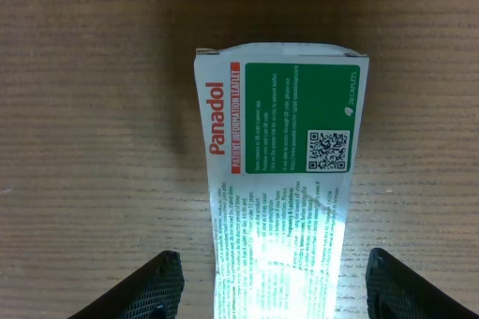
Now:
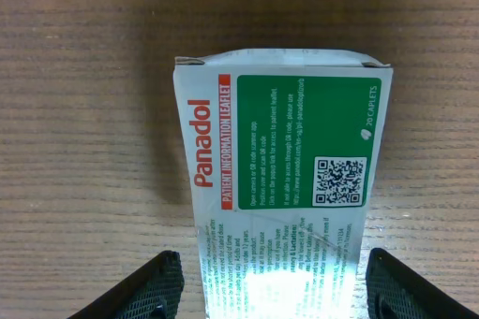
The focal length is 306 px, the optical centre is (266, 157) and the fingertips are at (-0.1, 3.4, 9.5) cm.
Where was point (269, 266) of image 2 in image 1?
[271, 223]
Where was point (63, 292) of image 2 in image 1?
[86, 263]
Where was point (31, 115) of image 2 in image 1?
[67, 103]
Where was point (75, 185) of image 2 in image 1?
[102, 164]
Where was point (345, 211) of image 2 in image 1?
[333, 176]
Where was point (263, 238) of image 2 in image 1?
[266, 198]
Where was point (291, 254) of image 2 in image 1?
[289, 213]
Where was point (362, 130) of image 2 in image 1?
[345, 108]
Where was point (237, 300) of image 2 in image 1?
[243, 254]
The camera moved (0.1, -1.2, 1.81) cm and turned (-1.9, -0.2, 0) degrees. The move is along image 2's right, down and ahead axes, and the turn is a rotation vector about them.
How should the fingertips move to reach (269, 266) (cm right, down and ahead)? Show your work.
Same point in image 1: (271, 223)
Lens distortion: small
With the camera's turn undone = (271, 223) rotated by (1.9, 0.2, 0) degrees = (272, 212)
Shift in y = 212 − 266 = -54 px
Pixels from centre = 212 − 157 = 55 px
Depth = (focal length × move down − pixels from centre × move ahead) / shift = (306 × (-1.2) − 55 × 1.81) / (-54) = (-367.2 − 99.55) / (-54) = -466.75 / (-54) = 8.6 cm
Right of the camera = (x − centre x) × depth / focal length = (269 − 266) × 8.6 / 306 = 0.1 cm
Down from the camera = (y − centre y) × depth / focal length = (266 − 157) × 8.6 / 306 = 3.1 cm
From the fingertips = (right, down, depth) − fingertips = (0.1, 3.1, 8.6) − (-0.1, 3.4, 9.5) = (0.2, -0.3, -0.9) cm
Is that point where the fingertips would close? yes
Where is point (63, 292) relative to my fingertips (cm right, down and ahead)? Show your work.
Same point in image 1: (86, 263)
Lens distortion: small
With the camera's turn undone = (86, 263) rotated by (1.9, 0.2, 0) degrees = (89, 252)
Shift in y = 252 − 292 = -40 px
Pixels from centre = 252 − 157 = 95 px
Depth = (focal length × move down − pixels from centre × move ahead) / shift = (306 × (-1.2) − 95 × 1.81) / (-40) = (-367.2 − 171.95) / (-40) = -539.15 / (-40) = 13.5 cm
Right of the camera ≈ -9.1 cm
Down from the camera ≈ 6.0 cm
From the fingertips = (right, down, depth) − fingertips = (-9.1, 6.0, 13.5) − (-0.1, 3.4, 9.5) = (-9.0, 2.6, 4.0) cm
Is that point where the fingertips would close? no
